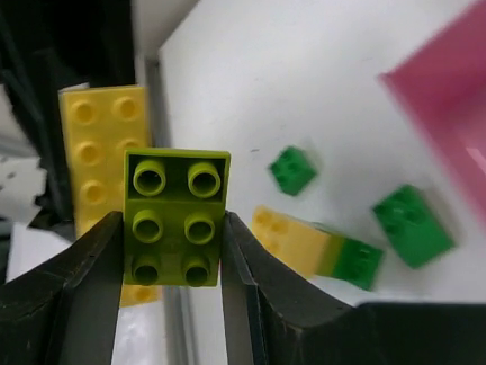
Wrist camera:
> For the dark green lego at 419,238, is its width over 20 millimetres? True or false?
true
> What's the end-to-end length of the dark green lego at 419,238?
Along its longest axis, the dark green lego at 419,238 measures 49 millimetres.
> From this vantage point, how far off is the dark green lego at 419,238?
The range from the camera to the dark green lego at 419,238 is 283 millimetres.
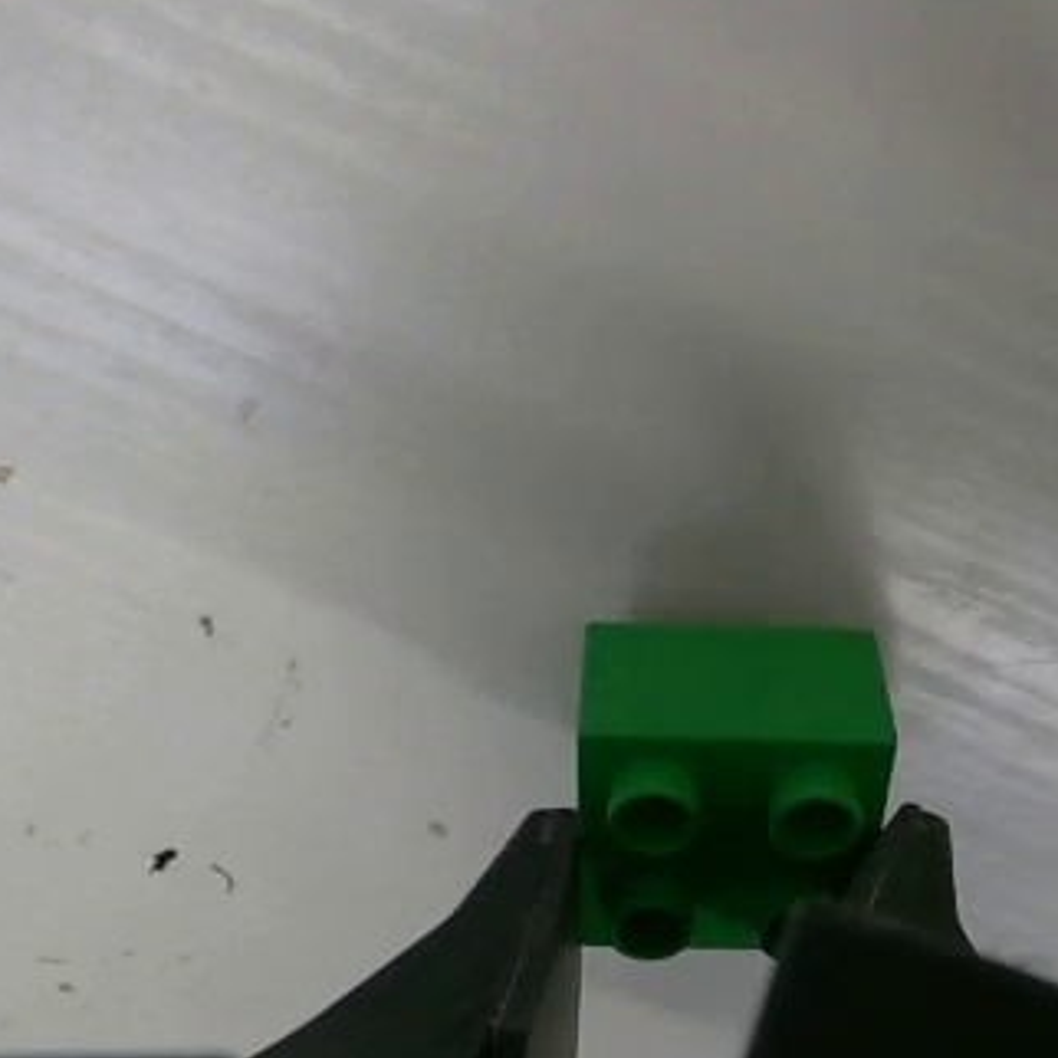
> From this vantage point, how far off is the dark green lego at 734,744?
The range from the camera to the dark green lego at 734,744 is 130 millimetres.
